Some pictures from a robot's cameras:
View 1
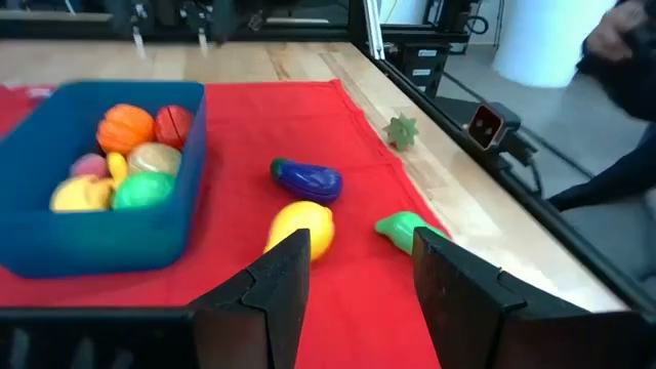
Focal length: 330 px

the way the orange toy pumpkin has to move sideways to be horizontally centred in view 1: right.
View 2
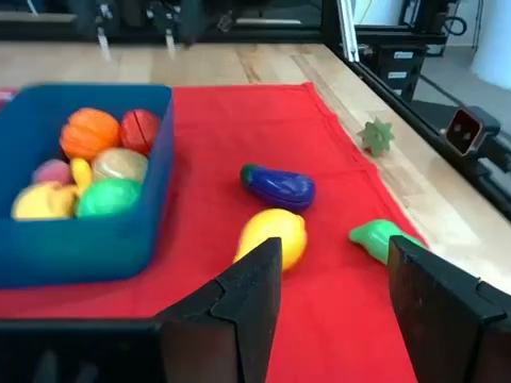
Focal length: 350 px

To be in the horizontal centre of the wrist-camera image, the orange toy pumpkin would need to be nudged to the right.
